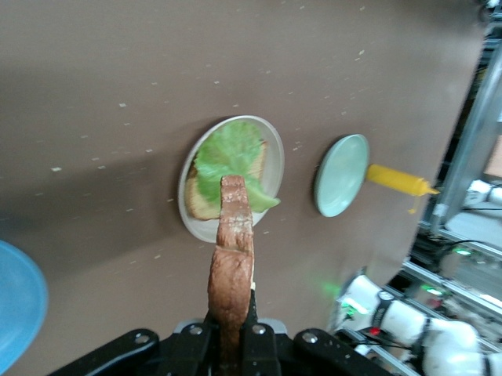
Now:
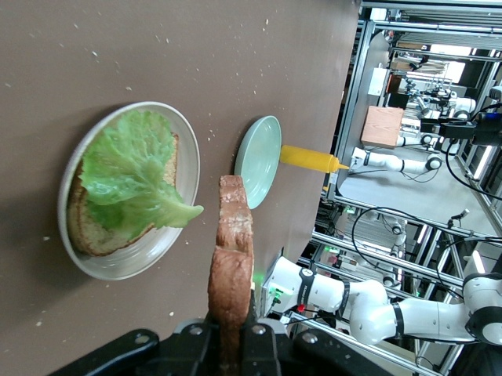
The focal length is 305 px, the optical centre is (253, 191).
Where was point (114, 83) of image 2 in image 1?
[226, 101]
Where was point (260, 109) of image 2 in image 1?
[348, 128]
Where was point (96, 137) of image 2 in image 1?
[208, 137]
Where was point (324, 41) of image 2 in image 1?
[431, 66]
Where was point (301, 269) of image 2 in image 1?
[380, 291]
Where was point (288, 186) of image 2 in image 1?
[375, 205]
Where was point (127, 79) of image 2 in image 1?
[235, 99]
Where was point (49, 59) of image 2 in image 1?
[189, 86]
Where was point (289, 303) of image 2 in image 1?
[363, 323]
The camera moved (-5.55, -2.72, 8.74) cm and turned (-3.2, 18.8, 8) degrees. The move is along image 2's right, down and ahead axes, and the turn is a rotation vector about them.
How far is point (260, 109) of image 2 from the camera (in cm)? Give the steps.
Same point in image 1: (348, 128)
Lens distortion: small
With the camera's turn undone = (348, 128) rotated by (3.2, -18.8, -8) degrees = (235, 107)
Shift in x = 235 - 260 = -25 px
Pixels from centre = 235 - 253 = -18 px
Depth = (focal length * move right - pixels from centre * move ahead) / shift = (305 * (-5.55) - (-18) * 8.74) / (-25) = (-1692.75 - (-157.32)) / (-25) = -1535.43 / (-25) = 61.4 cm
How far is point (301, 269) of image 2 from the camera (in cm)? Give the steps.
Same point in image 1: (380, 291)
Lens distortion: small
With the camera's turn undone = (380, 291) rotated by (3.2, -18.8, -8) degrees = (283, 255)
Shift in x = 283 - 301 = -18 px
Pixels from centre = 283 - 253 = 30 px
Depth = (focal length * move right - pixels from centre * move ahead) / shift = (305 * (-5.55) - 30 * 8.74) / (-18) = (-1692.75 - 262.2) / (-18) = -1954.95 / (-18) = 108.6 cm
